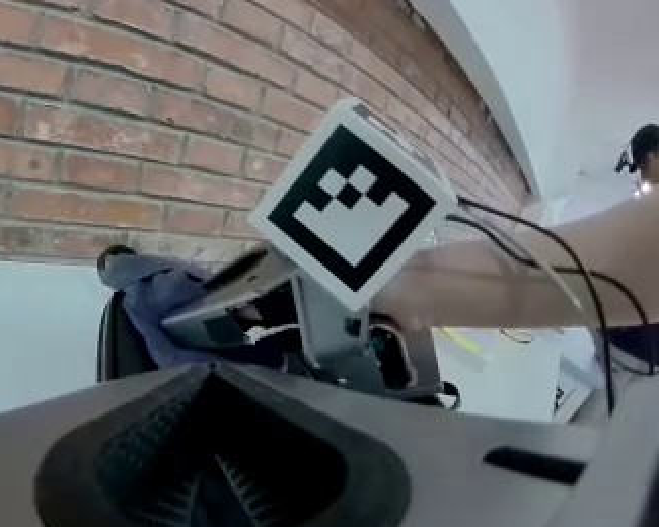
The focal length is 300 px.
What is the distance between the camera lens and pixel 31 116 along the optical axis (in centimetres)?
22.5

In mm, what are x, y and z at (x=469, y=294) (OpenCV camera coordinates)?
(79, 18, 181)

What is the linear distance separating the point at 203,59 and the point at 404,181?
1.362 ft

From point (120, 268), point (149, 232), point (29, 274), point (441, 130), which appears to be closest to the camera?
point (120, 268)

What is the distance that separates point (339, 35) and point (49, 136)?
563 millimetres

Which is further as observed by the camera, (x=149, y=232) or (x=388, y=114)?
(x=388, y=114)

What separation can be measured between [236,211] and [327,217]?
456mm

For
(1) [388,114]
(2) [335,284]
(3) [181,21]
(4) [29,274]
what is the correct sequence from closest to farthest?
(2) [335,284] < (4) [29,274] < (3) [181,21] < (1) [388,114]

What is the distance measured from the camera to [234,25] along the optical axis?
374 mm

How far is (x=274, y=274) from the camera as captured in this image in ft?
0.516

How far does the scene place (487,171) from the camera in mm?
1548

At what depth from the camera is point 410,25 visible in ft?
2.223

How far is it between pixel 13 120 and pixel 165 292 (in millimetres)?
324

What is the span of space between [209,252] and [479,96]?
3.928 feet

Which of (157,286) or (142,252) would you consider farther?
(142,252)

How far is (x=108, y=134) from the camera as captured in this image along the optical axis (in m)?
0.314

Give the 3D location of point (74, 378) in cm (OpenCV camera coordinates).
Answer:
(-23.8, 12.7, 22.5)

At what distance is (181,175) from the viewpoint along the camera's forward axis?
428 millimetres

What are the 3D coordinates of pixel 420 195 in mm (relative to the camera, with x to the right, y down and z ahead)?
(37, -26, 127)

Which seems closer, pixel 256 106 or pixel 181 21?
pixel 181 21

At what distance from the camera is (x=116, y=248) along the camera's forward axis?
381mm

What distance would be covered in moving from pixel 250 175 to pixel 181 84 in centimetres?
20.9

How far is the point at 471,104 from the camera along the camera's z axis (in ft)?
3.637
